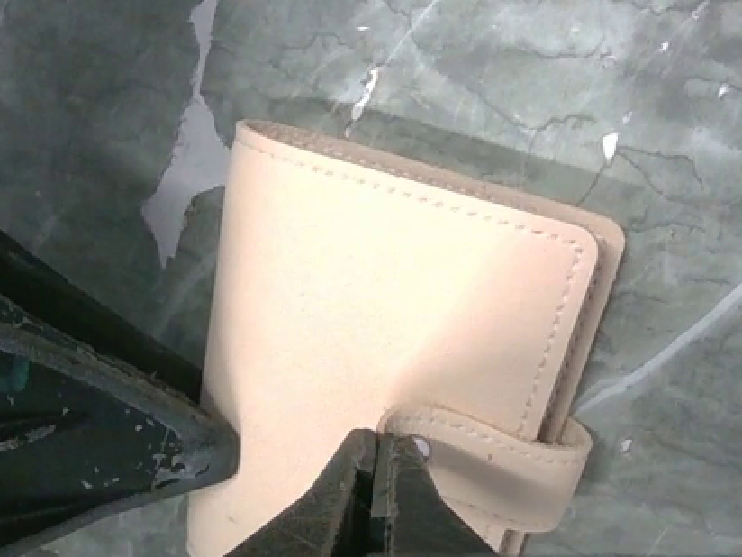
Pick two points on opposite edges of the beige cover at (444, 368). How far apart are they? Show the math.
Real size ~ 7.8 cm
Edges: (209, 340), (578, 384)
Apparent size = sqrt((578 - 209)**2 + (384 - 340)**2) = 372 px
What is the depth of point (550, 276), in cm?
14.2
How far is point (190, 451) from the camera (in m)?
0.16
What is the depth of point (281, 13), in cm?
15.3
